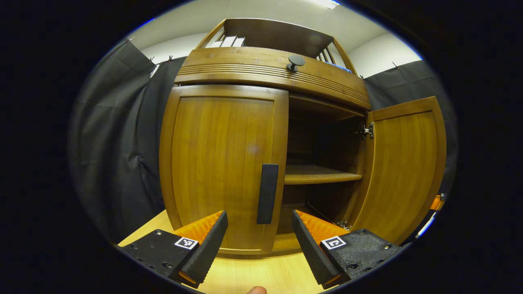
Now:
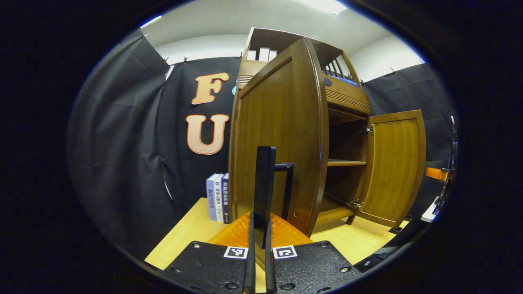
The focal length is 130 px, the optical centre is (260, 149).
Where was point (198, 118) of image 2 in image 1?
hidden
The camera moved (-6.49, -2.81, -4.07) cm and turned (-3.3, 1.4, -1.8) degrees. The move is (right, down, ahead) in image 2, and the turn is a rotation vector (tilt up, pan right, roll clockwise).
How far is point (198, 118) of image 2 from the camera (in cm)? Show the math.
Match in image 1: hidden, so can't triangulate
Estimated depth ≈ 28.6 cm
